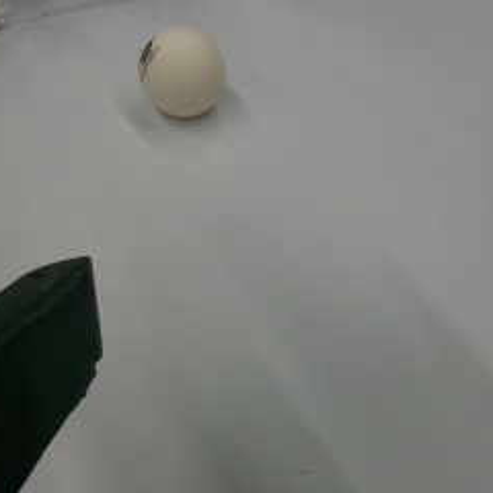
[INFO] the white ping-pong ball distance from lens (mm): 194
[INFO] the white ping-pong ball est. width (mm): 38
